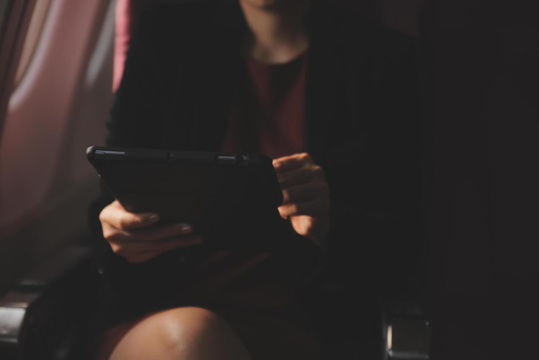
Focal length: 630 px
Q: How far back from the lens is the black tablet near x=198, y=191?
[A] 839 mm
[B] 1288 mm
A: [A]
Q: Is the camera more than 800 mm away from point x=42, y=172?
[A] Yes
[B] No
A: [A]
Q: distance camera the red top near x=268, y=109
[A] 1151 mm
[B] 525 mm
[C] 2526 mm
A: [A]
